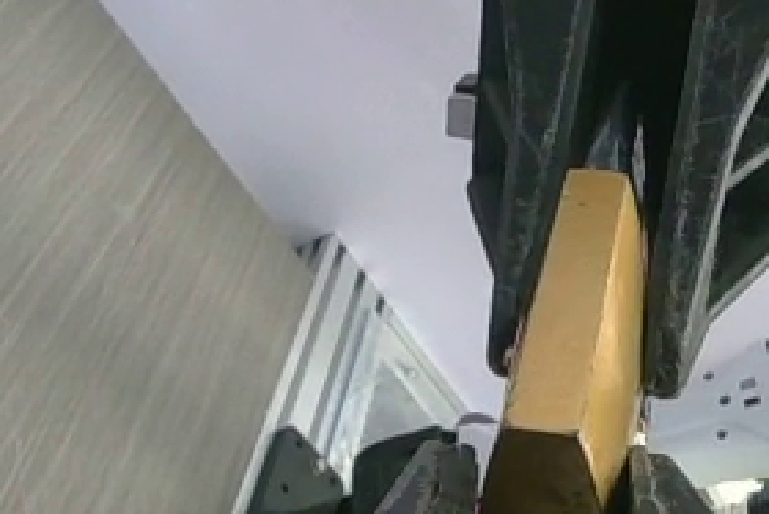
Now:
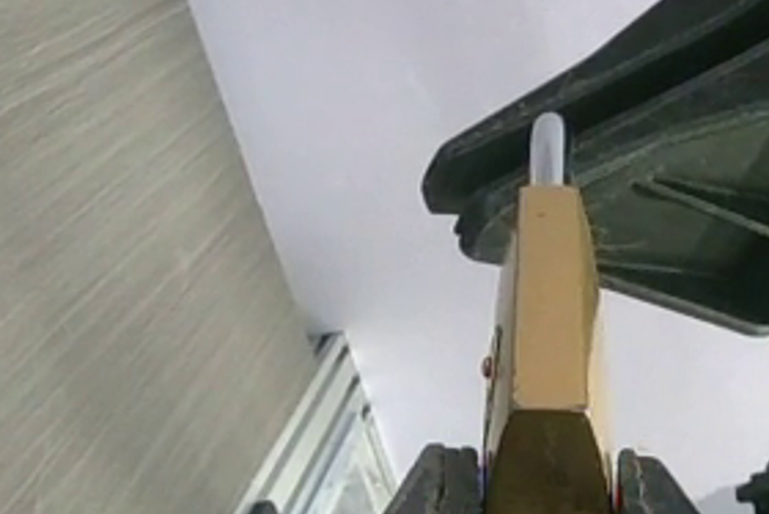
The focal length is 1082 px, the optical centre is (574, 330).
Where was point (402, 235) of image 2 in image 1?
[357, 118]
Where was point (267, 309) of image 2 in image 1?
[238, 233]
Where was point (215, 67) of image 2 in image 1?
out of view
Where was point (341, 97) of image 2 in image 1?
out of view
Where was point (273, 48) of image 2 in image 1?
out of view
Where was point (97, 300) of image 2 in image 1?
[34, 283]
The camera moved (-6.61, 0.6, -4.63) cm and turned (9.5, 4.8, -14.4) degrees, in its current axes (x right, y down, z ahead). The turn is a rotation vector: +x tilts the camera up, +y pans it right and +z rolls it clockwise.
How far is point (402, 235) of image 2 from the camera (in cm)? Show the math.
In image 1: (357, 118)
Lens distortion: small
Without the rotation = (357, 118) rotated by (-9.5, -4.8, 14.4) degrees = (305, 238)
Disparity in x = 305 - 402 = -97 px
Pixels from centre = 305 - 574 = -269 px
Depth = (focal length * move right - pixels from centre * move ahead) / disparity = (1082 * (-6.61) - (-269) * (-4.63)) / (-97) = (-7152.02 - 1245.47) / (-97) = -8397.49 / (-97) = 86.6 cm
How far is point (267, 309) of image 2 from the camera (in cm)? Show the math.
In image 1: (238, 233)
Lens distortion: small
Without the rotation = (238, 233) rotated by (-9.5, -4.8, 14.4) degrees = (153, 317)
Disparity in x = 153 - 267 = -114 px
Pixels from centre = 153 - 574 = -421 px
Depth = (focal length * move right - pixels from centre * move ahead) / disparity = (1082 * (-6.61) - (-421) * (-4.63)) / (-114) = (-7152.02 - 1949.23) / (-114) = -9101.25 / (-114) = 79.8 cm
